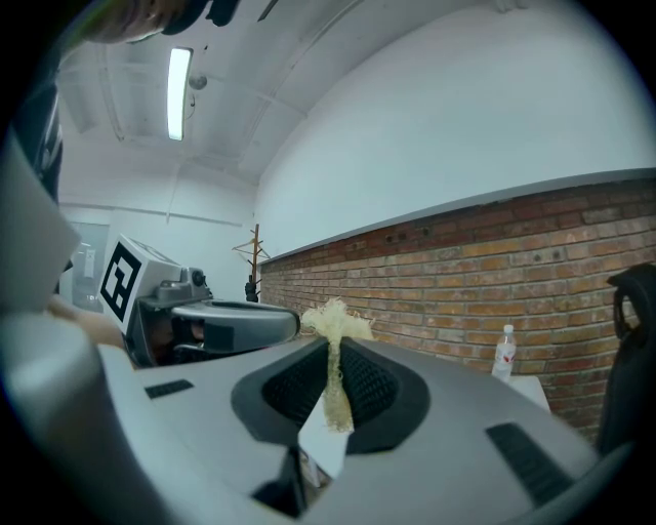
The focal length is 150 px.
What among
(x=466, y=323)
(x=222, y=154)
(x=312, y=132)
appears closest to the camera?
(x=466, y=323)

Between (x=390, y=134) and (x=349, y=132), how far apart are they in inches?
15.32

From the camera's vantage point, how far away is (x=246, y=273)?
266.3 centimetres

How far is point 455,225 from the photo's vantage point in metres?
0.553

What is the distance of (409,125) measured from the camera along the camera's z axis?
0.566m

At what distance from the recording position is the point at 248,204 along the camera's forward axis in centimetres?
283.2

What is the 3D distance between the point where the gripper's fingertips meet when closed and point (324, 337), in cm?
0.4

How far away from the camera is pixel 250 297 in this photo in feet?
4.322

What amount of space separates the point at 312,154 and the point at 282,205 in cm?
66.9

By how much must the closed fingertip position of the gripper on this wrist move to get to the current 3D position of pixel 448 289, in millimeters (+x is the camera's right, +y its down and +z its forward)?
(503, 69, 457)

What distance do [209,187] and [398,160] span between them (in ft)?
10.816

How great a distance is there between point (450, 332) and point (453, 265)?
0.953ft

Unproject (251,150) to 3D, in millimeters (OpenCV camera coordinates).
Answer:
(-1372, -1893, 2127)

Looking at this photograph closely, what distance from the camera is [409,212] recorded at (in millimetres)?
584

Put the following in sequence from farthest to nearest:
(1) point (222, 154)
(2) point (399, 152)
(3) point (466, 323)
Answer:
1. (1) point (222, 154)
2. (2) point (399, 152)
3. (3) point (466, 323)

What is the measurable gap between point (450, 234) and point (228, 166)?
11.760ft

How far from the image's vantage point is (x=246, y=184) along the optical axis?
9.245 ft

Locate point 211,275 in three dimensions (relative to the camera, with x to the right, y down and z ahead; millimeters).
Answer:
(-2090, 247, 2280)

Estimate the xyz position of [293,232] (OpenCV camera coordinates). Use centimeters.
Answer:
(-35.5, -26.7, 138.7)

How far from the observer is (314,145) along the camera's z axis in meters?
1.257

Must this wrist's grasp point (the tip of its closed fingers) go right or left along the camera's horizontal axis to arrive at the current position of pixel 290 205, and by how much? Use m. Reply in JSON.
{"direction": "left", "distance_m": 0.417}

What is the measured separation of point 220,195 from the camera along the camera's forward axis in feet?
8.126

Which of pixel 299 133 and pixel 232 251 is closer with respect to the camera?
pixel 299 133

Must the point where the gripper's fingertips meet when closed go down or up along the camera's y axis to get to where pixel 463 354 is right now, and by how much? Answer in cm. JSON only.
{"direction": "down", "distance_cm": 33.6}

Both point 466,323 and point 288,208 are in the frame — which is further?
point 288,208

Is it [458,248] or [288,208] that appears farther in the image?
[288,208]

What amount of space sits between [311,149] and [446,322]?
5.528 ft
